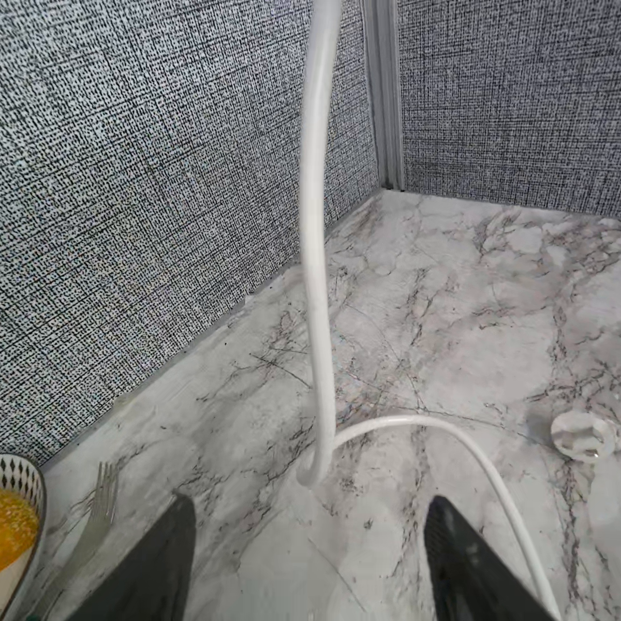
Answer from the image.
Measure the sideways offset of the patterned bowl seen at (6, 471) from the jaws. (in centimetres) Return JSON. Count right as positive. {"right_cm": -26.8}
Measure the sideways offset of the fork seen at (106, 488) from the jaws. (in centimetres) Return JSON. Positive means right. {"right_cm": -17.6}
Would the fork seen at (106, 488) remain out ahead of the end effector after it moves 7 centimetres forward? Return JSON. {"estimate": true}
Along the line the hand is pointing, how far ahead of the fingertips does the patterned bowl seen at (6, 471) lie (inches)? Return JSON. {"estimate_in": 6.3}
